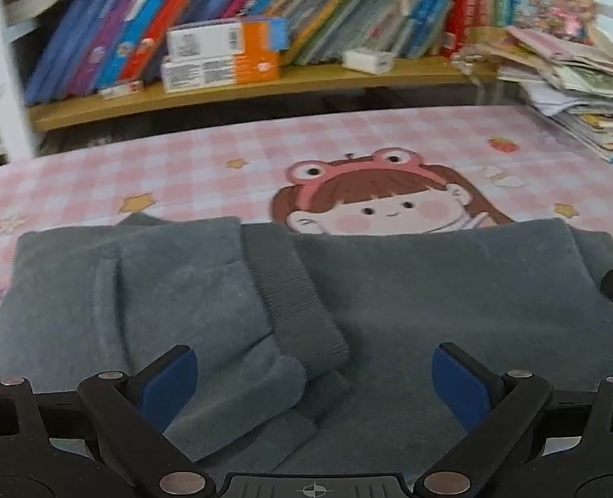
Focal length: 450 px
- camera proximity the spot at pixel <87, 151> vs the spot at pixel <470, 379>: The spot at pixel <470, 379>
- camera proximity the spot at pixel <17, 8> vs the spot at pixel <136, 430>: The spot at pixel <136, 430>
- camera proximity the spot at pixel <389, 409> vs the spot at pixel <394, 20>: The spot at pixel <389, 409>
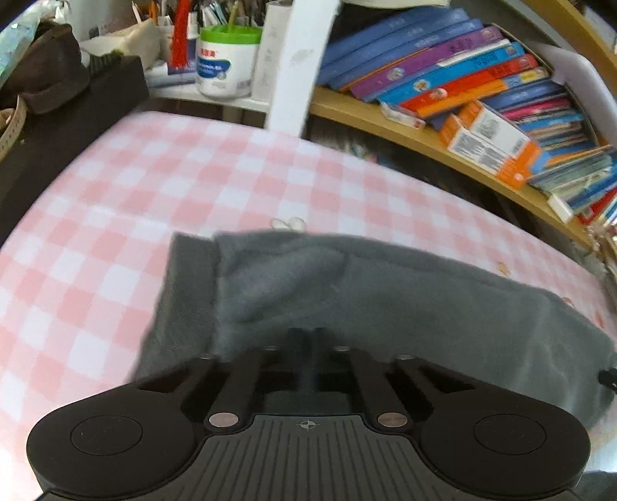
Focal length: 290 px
- camera proximity the spot at pixel <149, 58> vs the spot at pixel <96, 358>: The spot at pixel <96, 358>
- camera proximity the spot at pixel <100, 353> vs the spot at pixel <387, 83>: The spot at pixel <100, 353>
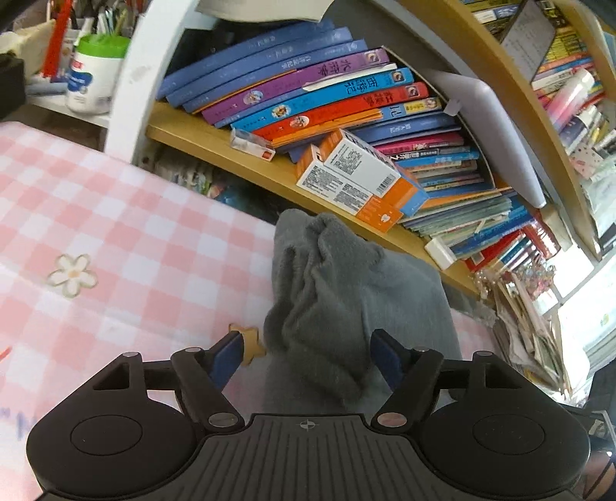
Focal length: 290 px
- camera proximity the spot at pixel <371, 194> vs the spot at pixel <85, 256>: The spot at pixel <85, 256>
- camera proximity the spot at pixel <354, 135> vs the spot at pixel <233, 162>: The spot at pixel <233, 162>
